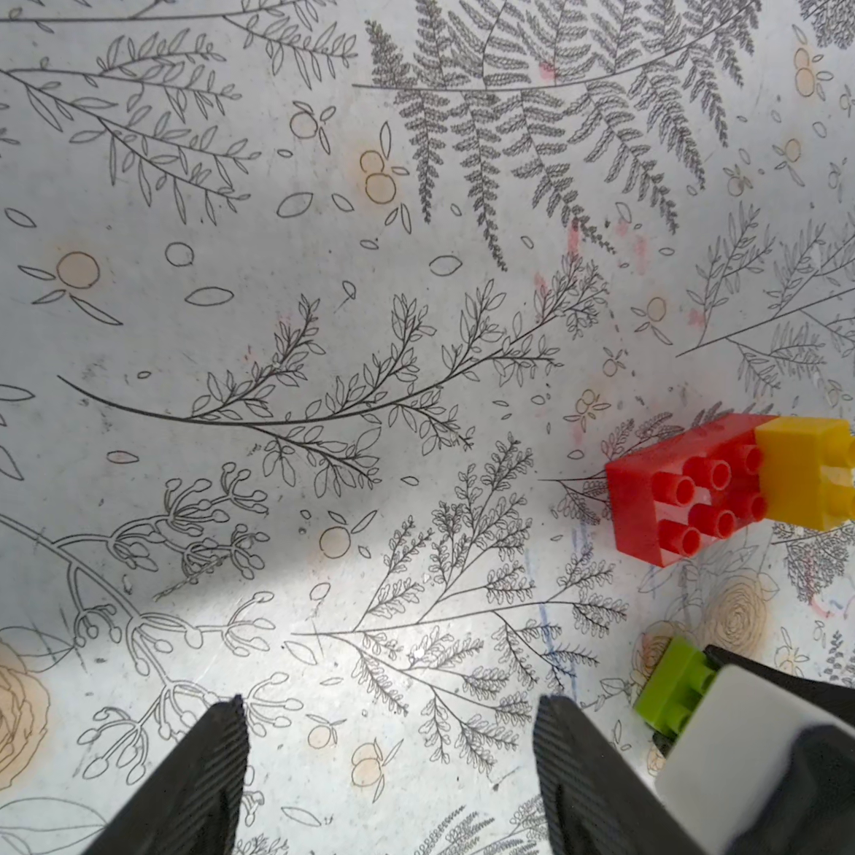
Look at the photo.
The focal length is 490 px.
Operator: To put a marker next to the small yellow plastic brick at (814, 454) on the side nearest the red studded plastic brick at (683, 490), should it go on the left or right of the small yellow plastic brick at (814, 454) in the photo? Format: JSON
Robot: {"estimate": "left"}
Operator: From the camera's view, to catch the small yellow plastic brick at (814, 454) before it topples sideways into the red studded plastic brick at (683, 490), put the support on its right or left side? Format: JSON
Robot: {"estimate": "left"}
